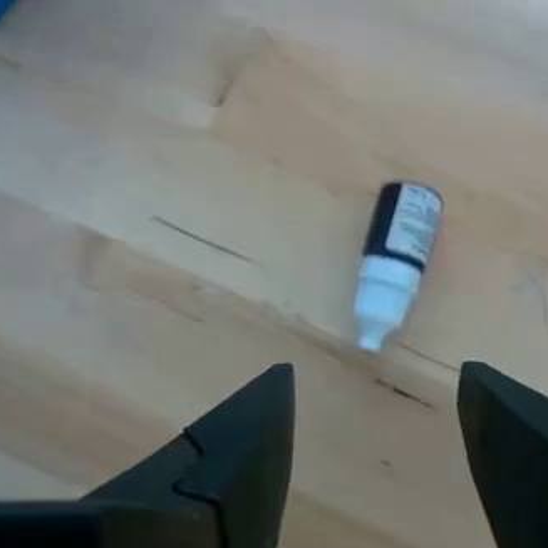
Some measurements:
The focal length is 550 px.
Given the gripper's current pointing direction, how far ahead of the fingertips is the small bottle?
a) 2.1 in
b) 4.3 in
-> a
to point at the small bottle how must the gripper move in left right and up down
-> 0.3 in to the right, then 0.7 in up.
